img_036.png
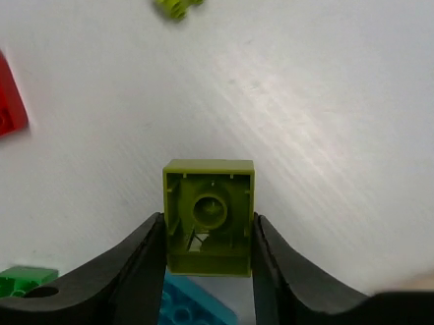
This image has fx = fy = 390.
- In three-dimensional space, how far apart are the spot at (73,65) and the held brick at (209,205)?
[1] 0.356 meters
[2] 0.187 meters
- 2
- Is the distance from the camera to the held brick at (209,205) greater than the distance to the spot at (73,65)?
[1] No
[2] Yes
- 1
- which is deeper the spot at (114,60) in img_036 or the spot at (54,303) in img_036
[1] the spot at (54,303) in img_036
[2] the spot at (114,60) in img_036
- 2
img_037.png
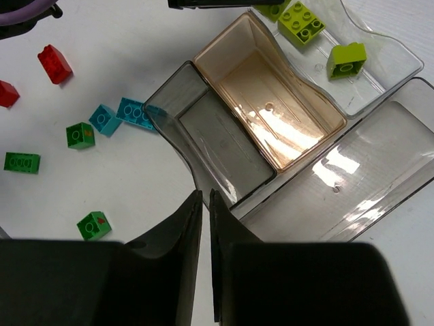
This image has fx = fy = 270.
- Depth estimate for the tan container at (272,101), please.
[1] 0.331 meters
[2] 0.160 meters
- 1
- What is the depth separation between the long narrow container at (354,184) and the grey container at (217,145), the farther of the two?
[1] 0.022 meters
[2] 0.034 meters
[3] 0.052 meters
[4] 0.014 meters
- 3
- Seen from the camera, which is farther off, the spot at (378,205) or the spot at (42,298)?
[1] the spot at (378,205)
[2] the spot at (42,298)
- 1
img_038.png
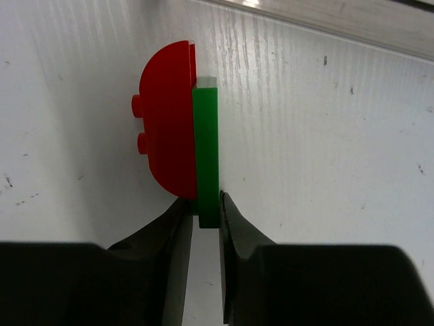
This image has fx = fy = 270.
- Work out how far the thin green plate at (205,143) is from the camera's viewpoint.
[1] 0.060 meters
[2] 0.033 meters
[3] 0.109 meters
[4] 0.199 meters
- 3
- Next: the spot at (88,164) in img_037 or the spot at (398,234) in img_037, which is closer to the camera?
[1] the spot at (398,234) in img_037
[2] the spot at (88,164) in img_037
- 1
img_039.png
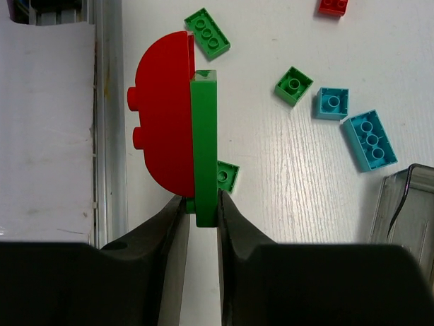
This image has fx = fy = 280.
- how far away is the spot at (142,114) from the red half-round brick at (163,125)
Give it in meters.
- 0.009 meters
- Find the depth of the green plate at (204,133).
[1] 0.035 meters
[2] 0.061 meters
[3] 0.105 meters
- 3
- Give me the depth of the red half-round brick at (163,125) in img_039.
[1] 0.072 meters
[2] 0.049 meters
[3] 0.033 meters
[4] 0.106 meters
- 4
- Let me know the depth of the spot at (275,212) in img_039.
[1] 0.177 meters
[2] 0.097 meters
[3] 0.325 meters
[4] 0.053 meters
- 3
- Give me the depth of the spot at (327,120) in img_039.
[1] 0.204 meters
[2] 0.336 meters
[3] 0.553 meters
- 2
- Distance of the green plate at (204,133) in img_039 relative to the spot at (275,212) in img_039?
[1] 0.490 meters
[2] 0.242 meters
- 2
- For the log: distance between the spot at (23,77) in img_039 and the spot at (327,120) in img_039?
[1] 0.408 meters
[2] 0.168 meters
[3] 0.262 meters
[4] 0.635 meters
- 1
